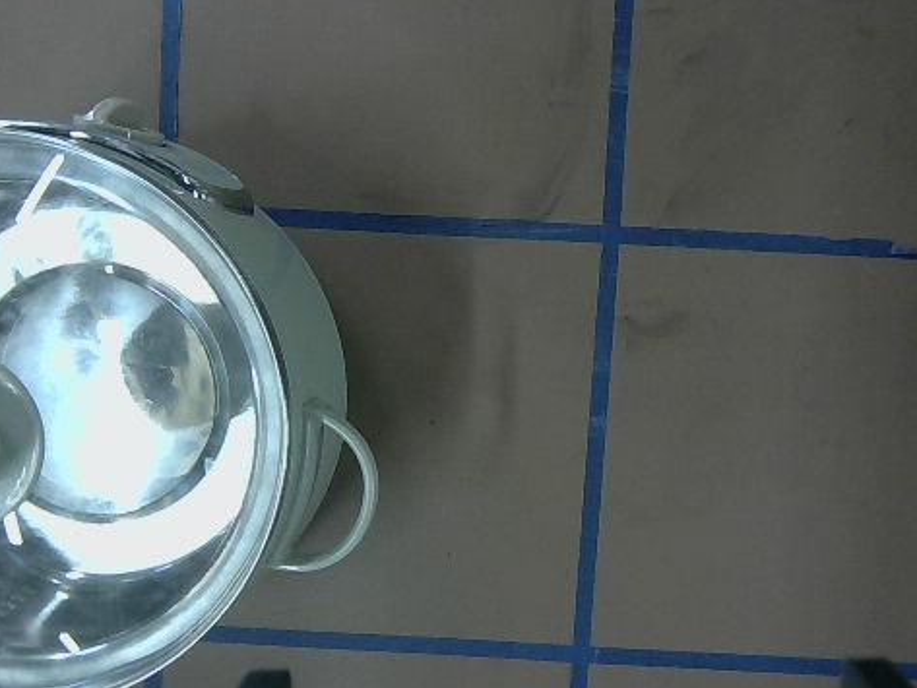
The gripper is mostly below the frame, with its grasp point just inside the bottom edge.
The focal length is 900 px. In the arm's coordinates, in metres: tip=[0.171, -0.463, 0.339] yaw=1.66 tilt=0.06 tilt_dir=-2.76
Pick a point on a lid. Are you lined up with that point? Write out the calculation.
Lid: pixel (76, 398)
Spot straight below the gripper: (527, 432)
Gap right in the image ~ -0.208 m
Gap up in the image ~ 0.031 m
Image right, in the arm's axes = (cos(yaw), sin(yaw)) = (cos(1.66), sin(1.66)) = (-0.089, 0.996)
Image up, in the arm's axes = (-sin(yaw), cos(yaw)) = (-0.996, -0.089)
Move = gap right * image right + gap up * image up = -0.208 * (-0.089, 0.996) + 0.031 * (-0.996, -0.089) = (-0.012, -0.210) m
New position = tip + move = (0.171, -0.463) + (-0.012, -0.210) = (0.159, -0.673) m
Length of the move = sqrt((-0.012)**2 + (-0.210)**2) = 0.210 m
Lined up (within 0.02 m)? 0.210 >= 0.02, so no
